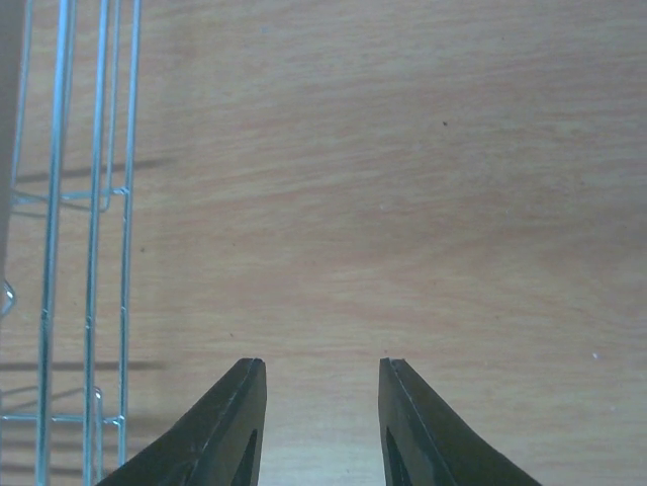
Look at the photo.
> Estimate how far from the lens point (384, 415) is. Roughly is fine.
9 cm.
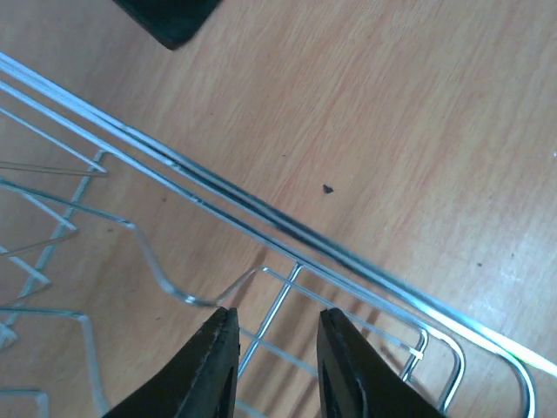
> Estimate how far from the lens point (291, 222) is. Roughly is fine.
18 cm.
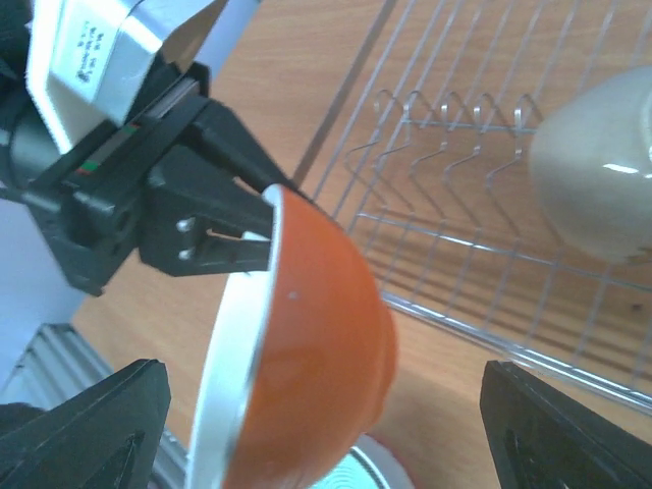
> Estimate how far from the lens point (425, 299) is. Roughly is fine.
35 cm.
